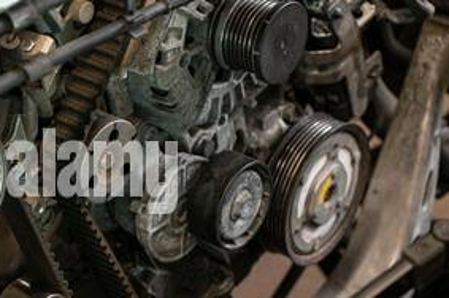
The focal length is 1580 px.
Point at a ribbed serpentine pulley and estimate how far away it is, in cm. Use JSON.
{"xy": [316, 187], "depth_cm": 120.0}
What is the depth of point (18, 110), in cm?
103.8
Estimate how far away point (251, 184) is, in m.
1.14
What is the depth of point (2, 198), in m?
1.02
